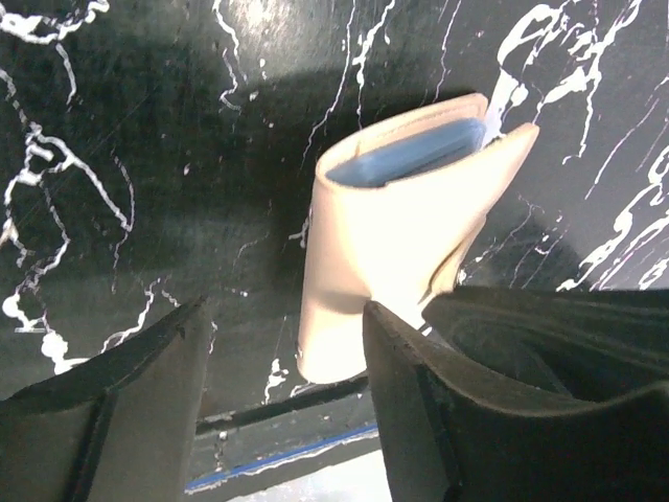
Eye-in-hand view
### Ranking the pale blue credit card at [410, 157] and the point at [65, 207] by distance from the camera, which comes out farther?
The pale blue credit card at [410, 157]

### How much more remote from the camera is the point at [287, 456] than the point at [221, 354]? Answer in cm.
13.0 cm

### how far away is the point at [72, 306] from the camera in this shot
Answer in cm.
14.7 cm

